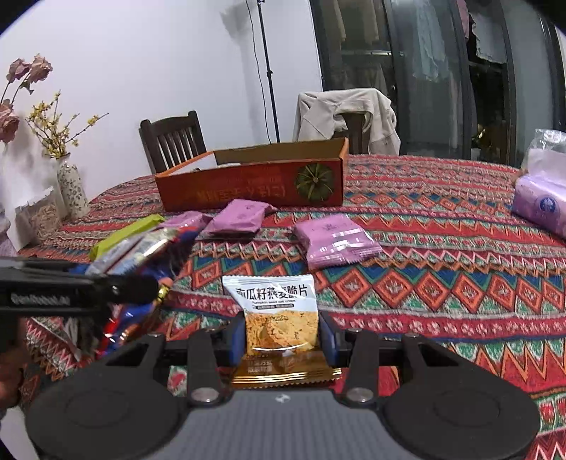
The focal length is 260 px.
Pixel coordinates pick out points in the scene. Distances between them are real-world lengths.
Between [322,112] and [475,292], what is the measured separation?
1216 mm

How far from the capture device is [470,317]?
0.156 m

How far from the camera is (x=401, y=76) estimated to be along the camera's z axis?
145.0 centimetres

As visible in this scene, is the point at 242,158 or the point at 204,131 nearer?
the point at 242,158

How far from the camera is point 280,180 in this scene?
35.6 centimetres

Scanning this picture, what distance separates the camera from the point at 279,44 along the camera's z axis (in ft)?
4.708

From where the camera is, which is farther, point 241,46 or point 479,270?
point 241,46

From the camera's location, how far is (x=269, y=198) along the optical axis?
1.232 feet

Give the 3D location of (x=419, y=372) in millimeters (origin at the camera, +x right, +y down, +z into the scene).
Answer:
(38, 33, 61)

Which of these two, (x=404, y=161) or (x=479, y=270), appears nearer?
(x=479, y=270)

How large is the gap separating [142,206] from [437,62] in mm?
2449

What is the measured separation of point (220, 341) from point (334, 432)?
0.064 meters

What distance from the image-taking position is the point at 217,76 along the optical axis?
1.321 metres

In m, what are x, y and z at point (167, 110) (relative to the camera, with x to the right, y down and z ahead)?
(-0.538, -0.667, 0.988)

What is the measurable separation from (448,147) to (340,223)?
2.184 metres

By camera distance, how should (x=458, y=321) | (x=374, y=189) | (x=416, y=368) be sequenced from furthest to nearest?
(x=374, y=189), (x=458, y=321), (x=416, y=368)

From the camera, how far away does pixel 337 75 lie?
64.96 inches

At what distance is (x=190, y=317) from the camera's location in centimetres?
20.1

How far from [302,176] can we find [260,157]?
0.836ft

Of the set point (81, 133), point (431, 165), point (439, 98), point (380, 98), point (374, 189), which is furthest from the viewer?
point (439, 98)

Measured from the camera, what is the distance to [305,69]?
154.3 cm

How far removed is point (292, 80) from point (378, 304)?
75.18 inches

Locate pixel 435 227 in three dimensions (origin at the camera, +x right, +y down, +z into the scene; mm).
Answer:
(179, -33, 275)
